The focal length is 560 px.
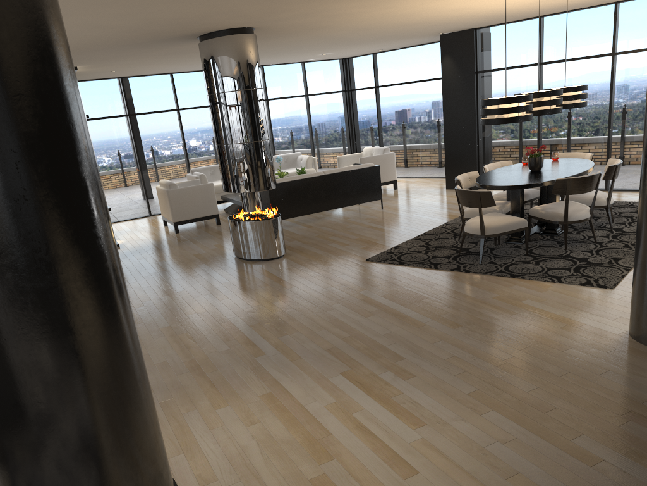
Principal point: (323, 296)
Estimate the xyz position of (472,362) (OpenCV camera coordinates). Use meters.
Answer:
(1.06, 0.46, 3.94)

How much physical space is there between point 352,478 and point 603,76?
8.19 meters

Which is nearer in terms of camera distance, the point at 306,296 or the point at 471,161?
the point at 306,296

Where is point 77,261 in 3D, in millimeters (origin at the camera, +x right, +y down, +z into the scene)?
(-880, -125, 1995)

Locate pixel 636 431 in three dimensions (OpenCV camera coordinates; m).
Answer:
(1.68, 0.72, 2.99)

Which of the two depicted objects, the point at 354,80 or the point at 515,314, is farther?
the point at 354,80

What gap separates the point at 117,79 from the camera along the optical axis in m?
10.8

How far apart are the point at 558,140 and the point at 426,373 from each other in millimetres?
6976

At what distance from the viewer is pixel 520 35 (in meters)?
9.10

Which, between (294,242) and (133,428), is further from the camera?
(294,242)

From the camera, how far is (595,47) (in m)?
8.45

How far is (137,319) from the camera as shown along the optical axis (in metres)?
5.61

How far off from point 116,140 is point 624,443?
10.7 metres

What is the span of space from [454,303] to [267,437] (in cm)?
243

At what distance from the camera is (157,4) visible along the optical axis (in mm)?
4552

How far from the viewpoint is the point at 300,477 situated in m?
2.94

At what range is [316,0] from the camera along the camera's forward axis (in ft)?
17.1

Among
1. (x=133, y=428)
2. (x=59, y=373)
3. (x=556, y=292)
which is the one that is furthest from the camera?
(x=556, y=292)

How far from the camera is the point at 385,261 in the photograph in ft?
21.3

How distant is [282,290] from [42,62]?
4.25m

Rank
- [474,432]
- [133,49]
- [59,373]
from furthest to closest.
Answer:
1. [133,49]
2. [474,432]
3. [59,373]

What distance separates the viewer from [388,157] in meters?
11.1

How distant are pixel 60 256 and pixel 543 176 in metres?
5.68
